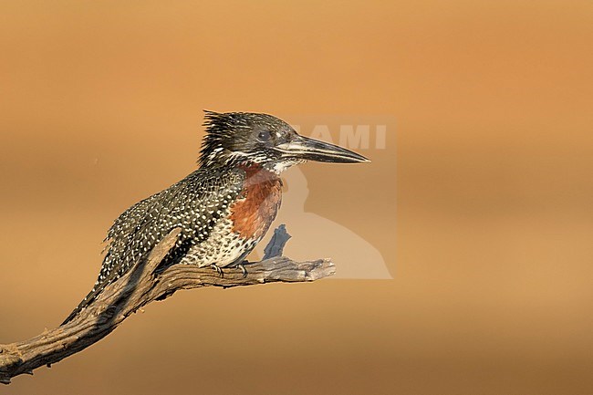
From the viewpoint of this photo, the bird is 135 cm away.
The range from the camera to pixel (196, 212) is 134 cm.
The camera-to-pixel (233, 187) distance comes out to 134 cm.
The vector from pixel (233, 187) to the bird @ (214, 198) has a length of 2 cm.
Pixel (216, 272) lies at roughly 133 cm from the camera.
